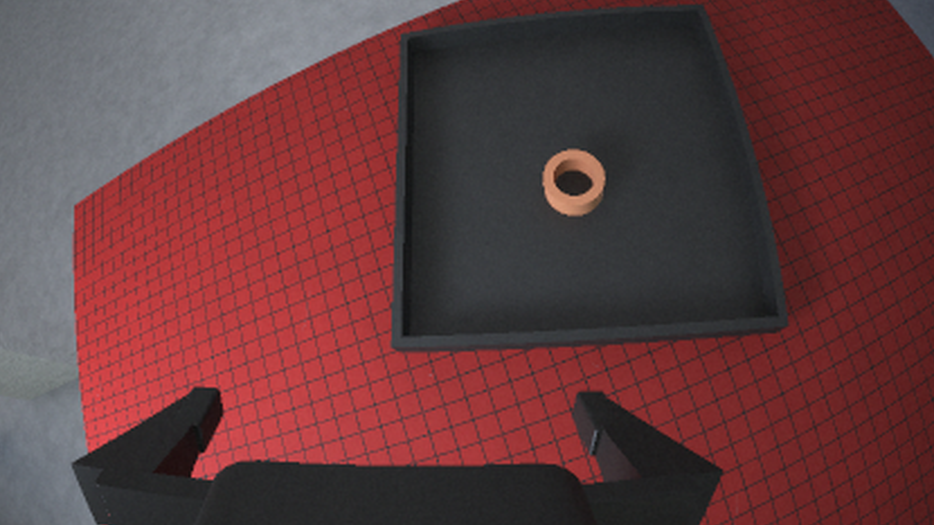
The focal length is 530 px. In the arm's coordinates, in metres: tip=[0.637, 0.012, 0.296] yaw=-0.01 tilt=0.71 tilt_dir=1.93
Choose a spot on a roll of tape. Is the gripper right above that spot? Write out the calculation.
Roll of tape: at (579, 165)
Spot straight below the gripper: (497, 423)
Gap right in the image: about 0.075 m
Gap up in the image: about 0.191 m
Image right, in the arm's axes = (cos(yaw), sin(yaw)) = (cos(-0.01), sin(-0.01)) = (1.000, -0.010)
Image up, in the arm's axes = (-sin(yaw), cos(yaw)) = (0.010, 1.000)
Move = gap right * image right + gap up * image up = 0.075 * (1.000, -0.010) + 0.191 * (0.010, 1.000) = (0.077, 0.190) m
Target = tip + move = (0.637, 0.012) + (0.077, 0.190) = (0.714, 0.202) m
Length of the move = sqrt(0.077^2 + 0.190^2) = 0.205 m
Lined up (within 0.02 m)? 0.205 >= 0.02, so no
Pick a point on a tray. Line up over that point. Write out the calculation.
Tray: at (647, 219)
Spot straight below the gripper: (497, 423)
Gap right in the image: about 0.123 m
Gap up in the image: about 0.144 m
Image right, in the arm's axes = (cos(yaw), sin(yaw)) = (cos(-0.01), sin(-0.01)) = (1.000, -0.010)
Image up, in the arm's axes = (-sin(yaw), cos(yaw)) = (0.010, 1.000)
Move = gap right * image right + gap up * image up = 0.123 * (1.000, -0.010) + 0.144 * (0.010, 1.000) = (0.124, 0.143) m
Target = tip + move = (0.637, 0.012) + (0.124, 0.143) = (0.761, 0.155) m
Length of the move = sqrt(0.124^2 + 0.143^2) = 0.189 m
Lined up to begin with (within 0.02 m)? 0.189 >= 0.02, so no
